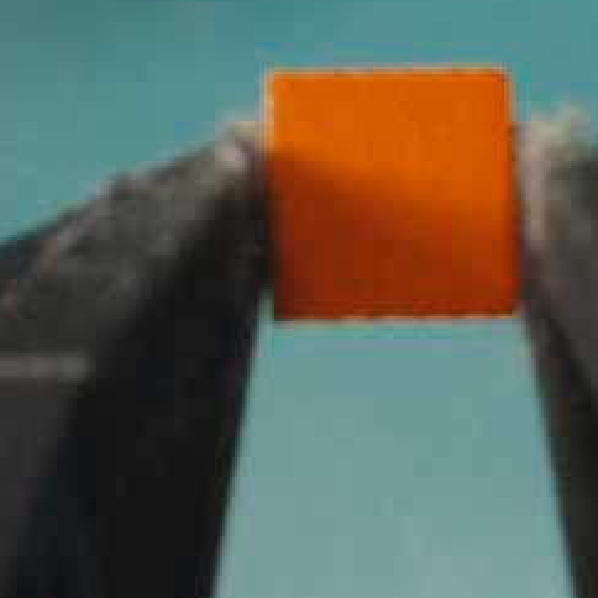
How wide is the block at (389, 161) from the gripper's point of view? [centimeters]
Roughly 2.3 cm.

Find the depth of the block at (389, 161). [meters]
Somewhere near 0.153 m.

